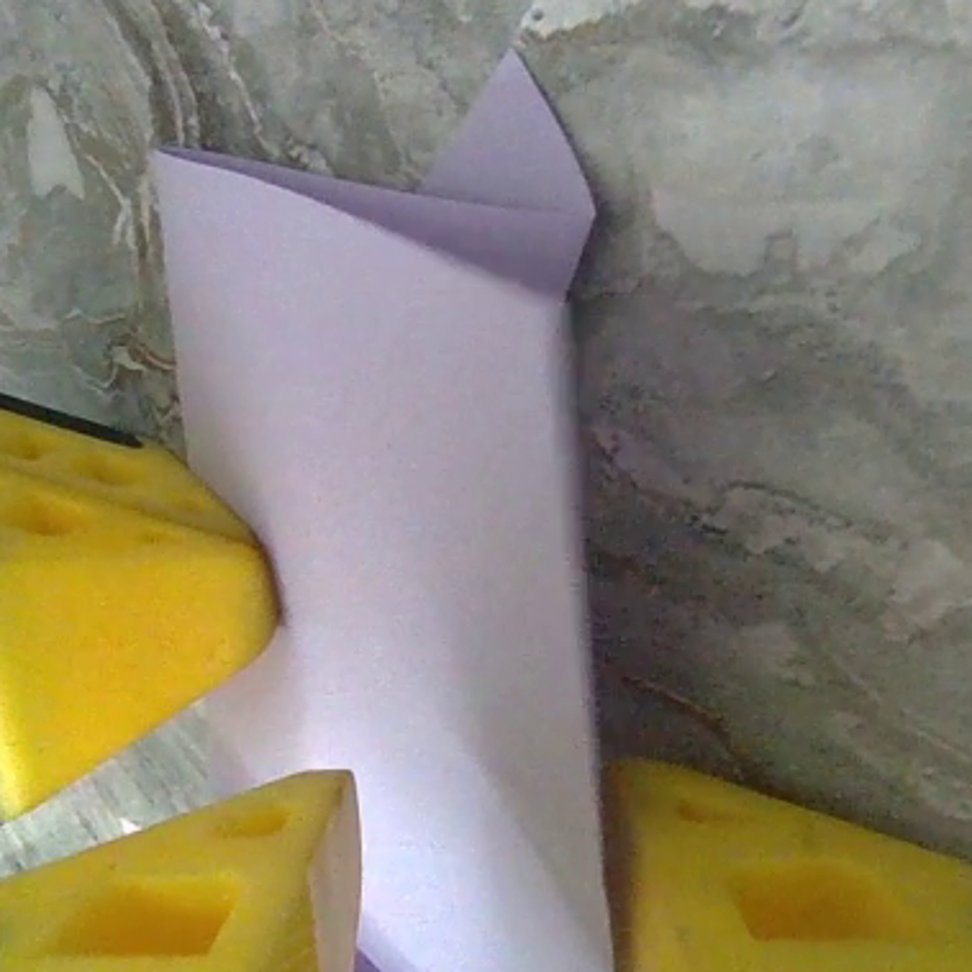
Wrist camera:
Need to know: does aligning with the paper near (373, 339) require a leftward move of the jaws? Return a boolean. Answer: true
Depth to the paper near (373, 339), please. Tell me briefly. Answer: About 103 mm.
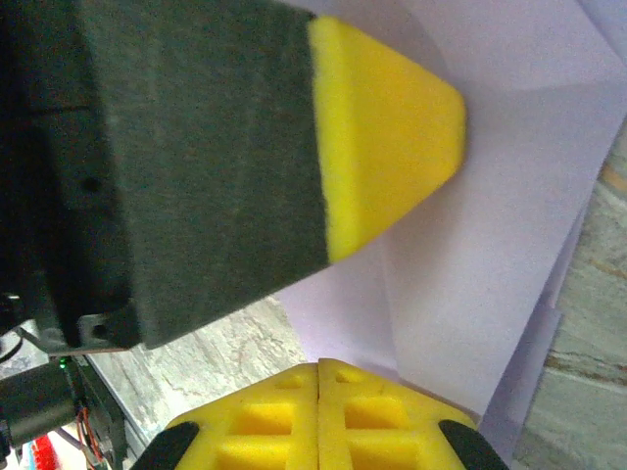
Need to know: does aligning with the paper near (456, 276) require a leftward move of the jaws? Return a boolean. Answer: false
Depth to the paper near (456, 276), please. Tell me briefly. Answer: About 87 mm.
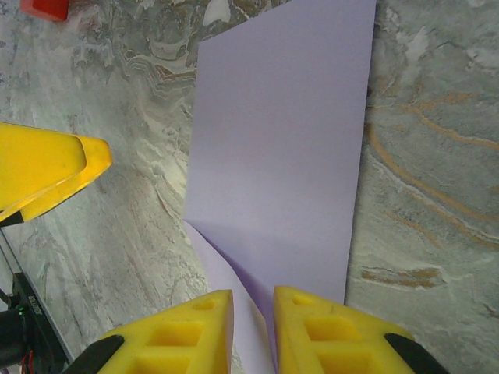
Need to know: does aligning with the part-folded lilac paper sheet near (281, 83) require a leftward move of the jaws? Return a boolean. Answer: false
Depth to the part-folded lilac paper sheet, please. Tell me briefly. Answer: About 127 mm.
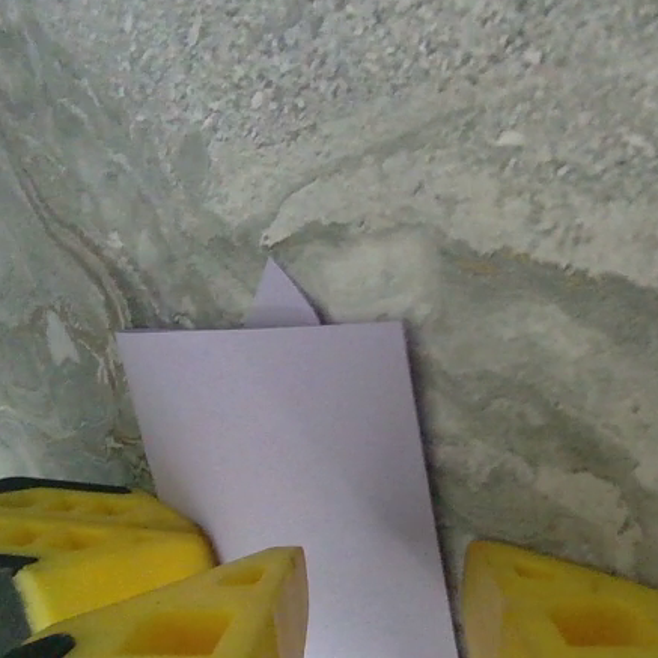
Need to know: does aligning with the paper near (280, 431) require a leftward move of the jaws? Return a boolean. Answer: true
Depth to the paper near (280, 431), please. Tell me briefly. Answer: About 113 mm.
